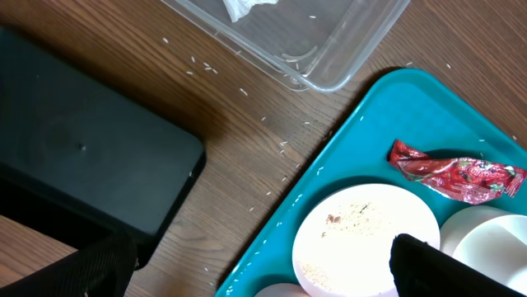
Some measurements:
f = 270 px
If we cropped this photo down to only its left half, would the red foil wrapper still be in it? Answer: no
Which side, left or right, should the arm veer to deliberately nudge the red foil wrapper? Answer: right
